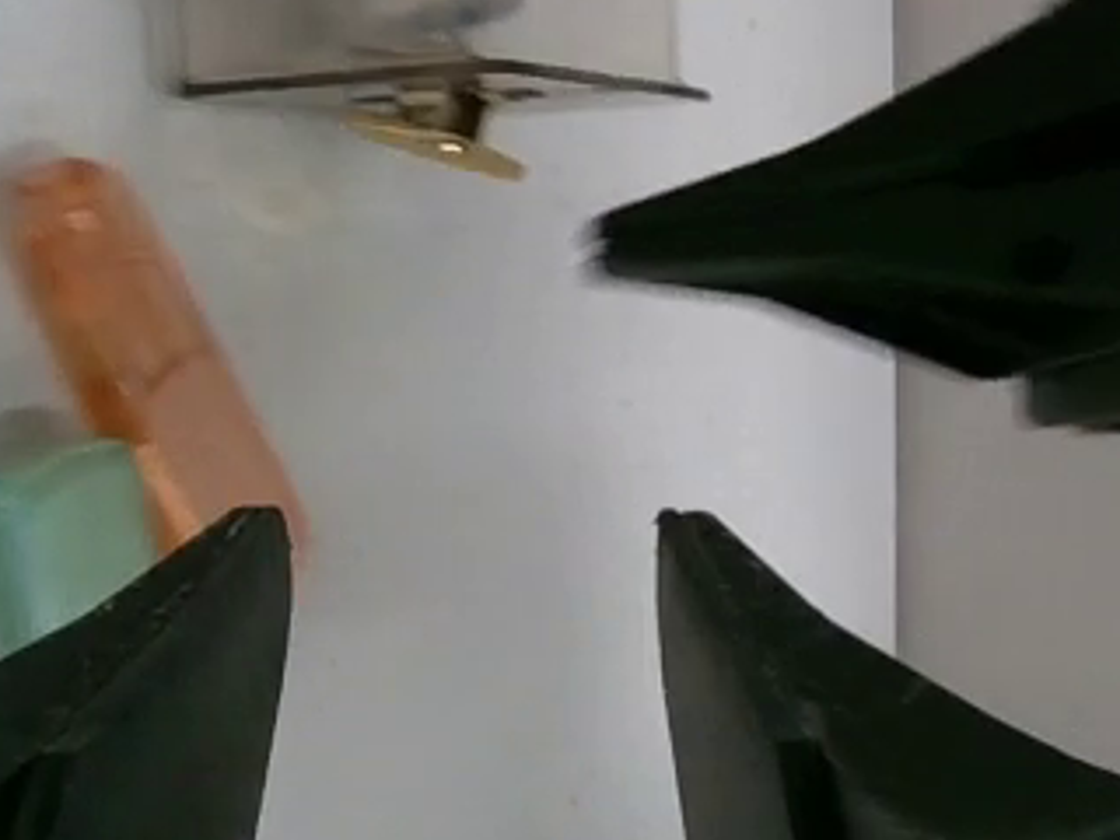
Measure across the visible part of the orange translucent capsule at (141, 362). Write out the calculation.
Real size ~ 2.4 cm
Edge pixels: (74, 398), (207, 329)
Size in the image = sqrt((207 - 74)**2 + (398 - 329)**2) = 150 px
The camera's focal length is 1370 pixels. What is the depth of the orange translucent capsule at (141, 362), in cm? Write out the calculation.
Distance = focal length * real size / size in the image = 1370 * 2.4 / 150 = 21.9 cm
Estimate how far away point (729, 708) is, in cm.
9.8
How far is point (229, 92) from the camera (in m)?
0.247
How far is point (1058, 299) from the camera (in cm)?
19.1
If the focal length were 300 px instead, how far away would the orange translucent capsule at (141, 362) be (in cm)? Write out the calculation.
Distance = focal length * real size / size in the image = 300 * 2.4 / 150 = 4.8 cm
